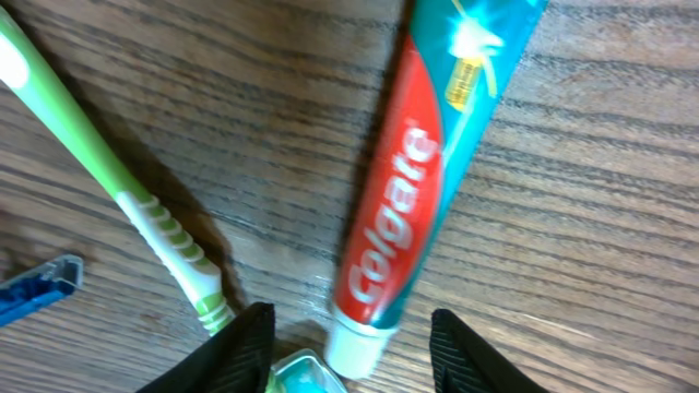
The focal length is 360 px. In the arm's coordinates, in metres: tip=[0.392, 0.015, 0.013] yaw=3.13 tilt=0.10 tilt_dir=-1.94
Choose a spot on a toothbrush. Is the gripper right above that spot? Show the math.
Toothbrush: at (27, 75)
Where the gripper would land: (346, 311)
Offset right in the image ≈ -0.074 m
Offset up in the image ≈ 0.062 m
Image right, in the arm's axes = (cos(yaw), sin(yaw)) = (cos(3.13), sin(3.13)) = (-1.000, 0.012)
Image up, in the arm's axes = (-sin(yaw), cos(yaw)) = (-0.012, -1.000)
Move = offset right * image right + offset up * image up = -0.074 * (-1.000, 0.012) + 0.062 * (-0.012, -1.000) = (0.073, -0.063) m
Target = tip + move = (0.392, 0.015) + (0.073, -0.063) = (0.465, -0.048) m
Distance to move = sqrt(0.073^2 + (-0.063)^2) = 0.096 m
Lined up (within 0.02 m)? 0.096 >= 0.02, so no
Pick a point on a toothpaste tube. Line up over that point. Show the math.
Toothpaste tube: at (470, 33)
Where the gripper would land: (346, 311)
Offset right in the image ≈ 0.025 m
Offset up in the image ≈ 0.071 m
Image right, in the arm's axes = (cos(yaw), sin(yaw)) = (cos(3.13), sin(3.13)) = (-1.000, 0.012)
Image up, in the arm's axes = (-sin(yaw), cos(yaw)) = (-0.012, -1.000)
Move = offset right * image right + offset up * image up = 0.025 * (-1.000, 0.012) + 0.071 * (-0.012, -1.000) = (-0.026, -0.071) m
Target = tip + move = (0.392, 0.015) + (-0.026, -0.071) = (0.366, -0.056) m
Distance to move = sqrt((-0.026)^2 + (-0.071)^2) = 0.076 m
Lined up before moving (within 0.02 m)? 0.076 >= 0.02, so no
